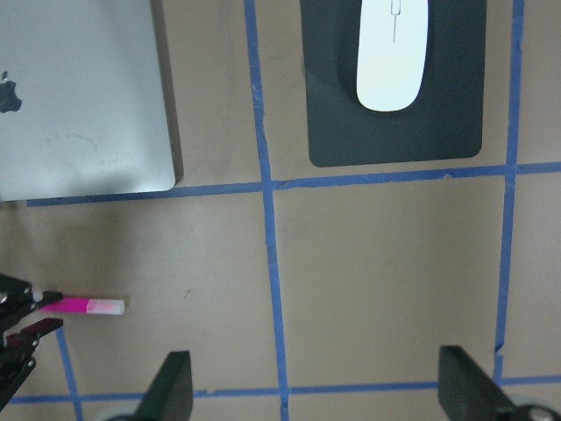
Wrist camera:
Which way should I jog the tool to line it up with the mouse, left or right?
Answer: right
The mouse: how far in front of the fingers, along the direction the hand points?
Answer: 20.7 cm
